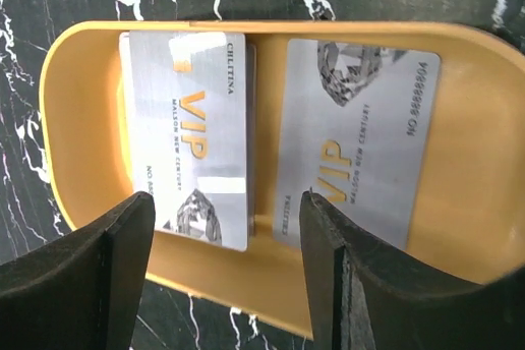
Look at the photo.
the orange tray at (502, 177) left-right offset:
right: 8.8 cm
